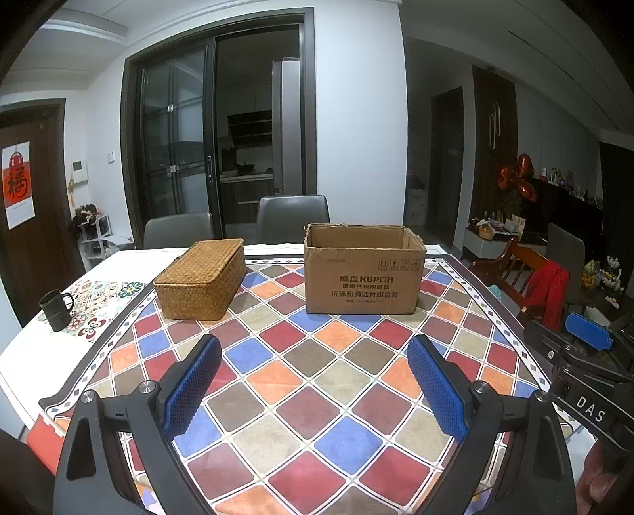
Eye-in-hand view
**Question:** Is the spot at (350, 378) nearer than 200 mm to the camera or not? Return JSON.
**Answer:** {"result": false}

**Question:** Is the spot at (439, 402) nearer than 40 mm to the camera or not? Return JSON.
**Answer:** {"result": false}

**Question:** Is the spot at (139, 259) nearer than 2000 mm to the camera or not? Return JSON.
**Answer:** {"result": true}

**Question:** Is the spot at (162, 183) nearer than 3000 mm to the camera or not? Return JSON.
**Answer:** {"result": true}

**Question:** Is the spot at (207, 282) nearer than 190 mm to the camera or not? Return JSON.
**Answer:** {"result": false}

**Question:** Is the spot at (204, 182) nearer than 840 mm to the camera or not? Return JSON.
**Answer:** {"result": false}

